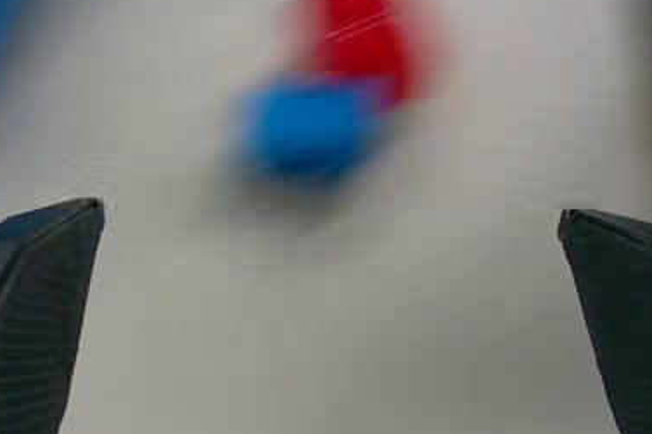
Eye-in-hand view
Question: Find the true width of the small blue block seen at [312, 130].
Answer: Close to 3.6 cm.

